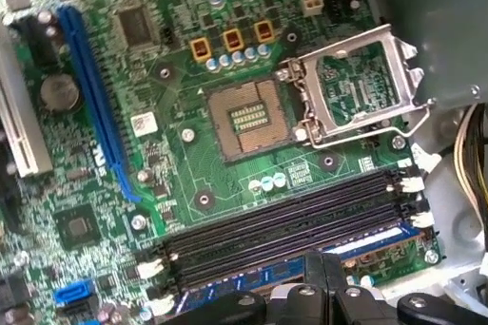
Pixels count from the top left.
**Is the motherboard seen at (x=87, y=202) found to the left or right of the blue strip in this wrist-cam image?
A) right
B) left**
B)

**To head to the blue strip, should the CPU socket move down or up in the image?
A) down
B) up**
A)

**right or left: where does the motherboard seen at (x=87, y=202) have to go to get to the CPU socket?
A) left
B) right**
B)

**Is the CPU socket too wide relative to a 0.67in gripper opening?
A) Yes
B) No**
A)

**As seen in the frame, should the blue strip be carried up or down to reach the motherboard seen at (x=87, y=202)?
A) down
B) up**
B)

